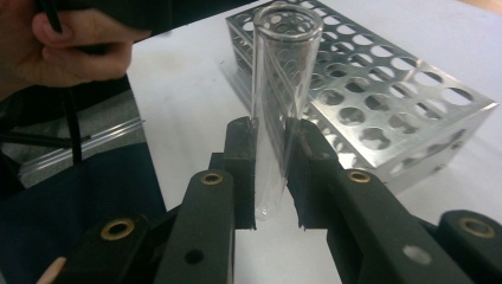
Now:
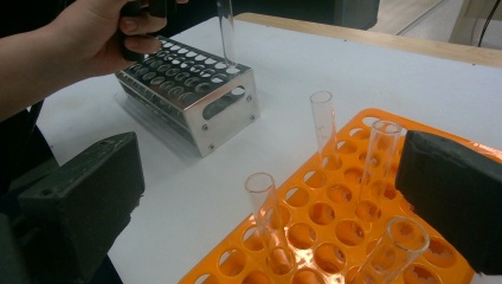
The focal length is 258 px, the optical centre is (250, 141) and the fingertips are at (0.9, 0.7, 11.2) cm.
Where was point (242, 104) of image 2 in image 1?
[442, 154]
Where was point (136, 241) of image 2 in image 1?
out of view
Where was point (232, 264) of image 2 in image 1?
out of view
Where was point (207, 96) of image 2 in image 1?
[415, 146]
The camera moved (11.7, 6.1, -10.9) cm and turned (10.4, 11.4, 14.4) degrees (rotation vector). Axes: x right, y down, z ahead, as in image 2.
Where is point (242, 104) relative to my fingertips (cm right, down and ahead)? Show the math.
Same point in image 1: (442, 154)
Lens distortion: small
Corrected for the turn = (442, 154) rotated by (-10.4, -11.4, -14.4) degrees = (376, 160)
Shift in x = 376 - 242 = 134 px
Pixels from centre = 376 - 250 = 126 px
Depth = (focal length * move right - pixels from centre * move ahead) / shift = (258 * 11.7 - 126 * (-10.9)) / 134 = (3018.6 - (-1373.4)) / 134 = 4392 / 134 = 32.8 cm
Right of the camera = (x - centre x) * depth / focal length = (242 - 250) * 32.8 / 258 = -1.0 cm
Down from the camera = (y - centre y) * depth / focal length = (104 - 141) * 32.8 / 258 = -4.7 cm
From the fingertips = (right, down, depth) - fingertips = (-1.0, -4.7, 32.8) - (0.9, 0.7, 11.2) = (-1.9, -5.4, 21.6) cm
Is that point where the fingertips would close? no
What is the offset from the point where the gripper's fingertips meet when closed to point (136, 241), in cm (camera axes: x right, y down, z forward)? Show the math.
Same point in image 1: out of view, so can't triangulate
Depth by eye: about 24.7 cm
Right of the camera: about -11.0 cm
Down from the camera: about 9.7 cm
From the fingertips = (right, down, depth) - fingertips = (-11.0, 9.7, 24.7) - (0.9, 0.7, 11.2) = (-11.9, 9.0, 13.5) cm
Is that point where the fingertips would close? no
